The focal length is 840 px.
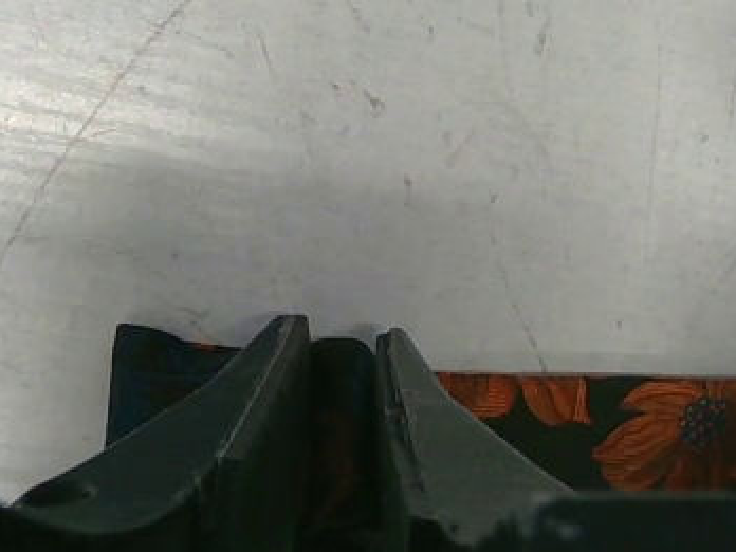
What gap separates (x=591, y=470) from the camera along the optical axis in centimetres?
17.0

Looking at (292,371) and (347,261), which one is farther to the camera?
(347,261)

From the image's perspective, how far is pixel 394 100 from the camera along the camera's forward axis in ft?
0.521

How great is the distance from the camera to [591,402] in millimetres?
171

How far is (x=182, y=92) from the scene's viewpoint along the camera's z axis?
147 mm

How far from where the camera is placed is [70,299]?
14.4cm

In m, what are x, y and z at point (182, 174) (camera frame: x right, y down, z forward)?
(-0.033, -0.018, 0.148)

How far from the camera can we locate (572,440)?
0.555 feet

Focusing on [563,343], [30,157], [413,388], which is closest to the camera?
[413,388]

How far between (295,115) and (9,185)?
0.168ft

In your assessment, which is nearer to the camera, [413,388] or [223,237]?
[413,388]

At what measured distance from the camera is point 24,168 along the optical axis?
14.0 cm

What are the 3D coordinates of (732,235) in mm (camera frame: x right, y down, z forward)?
(81, -9, 185)

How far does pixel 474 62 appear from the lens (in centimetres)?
16.3

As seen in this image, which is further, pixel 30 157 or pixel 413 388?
pixel 30 157

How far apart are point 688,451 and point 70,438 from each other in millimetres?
123

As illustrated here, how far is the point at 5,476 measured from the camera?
0.142 meters

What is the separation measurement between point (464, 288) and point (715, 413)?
0.204ft

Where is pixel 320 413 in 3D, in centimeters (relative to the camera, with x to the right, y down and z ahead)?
(-0.9, 2.5, 15.2)

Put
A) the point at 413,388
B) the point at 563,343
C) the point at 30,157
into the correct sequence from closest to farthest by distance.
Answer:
the point at 413,388, the point at 30,157, the point at 563,343

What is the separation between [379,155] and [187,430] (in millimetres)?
80

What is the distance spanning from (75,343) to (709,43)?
14.5 cm

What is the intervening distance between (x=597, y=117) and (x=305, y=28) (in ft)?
0.210
